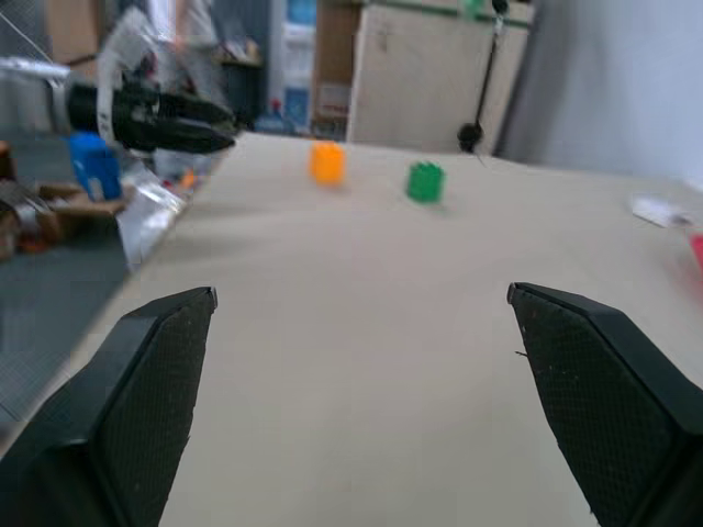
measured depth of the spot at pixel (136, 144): 0.358 meters
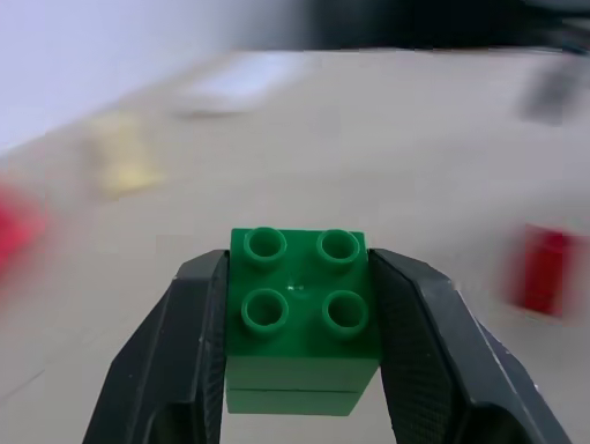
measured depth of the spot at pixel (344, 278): 0.092 meters
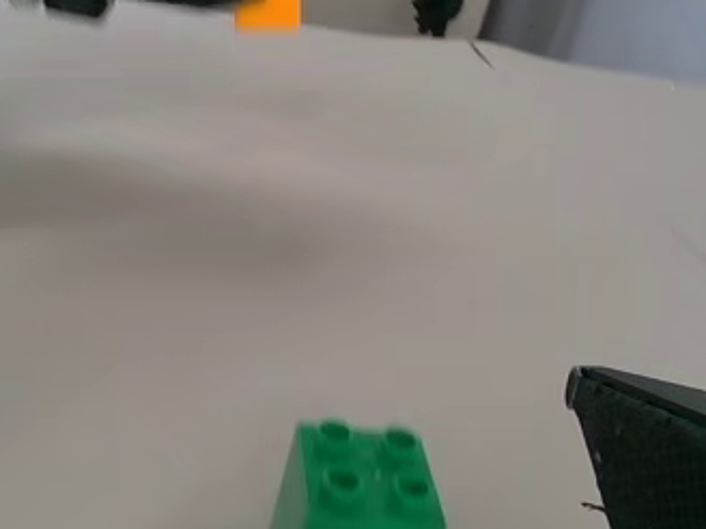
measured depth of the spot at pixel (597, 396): 0.101 meters
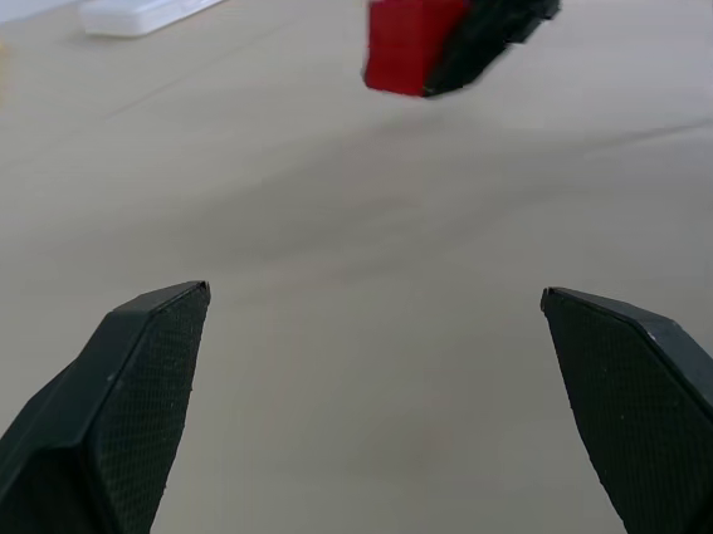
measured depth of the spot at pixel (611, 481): 0.077 meters
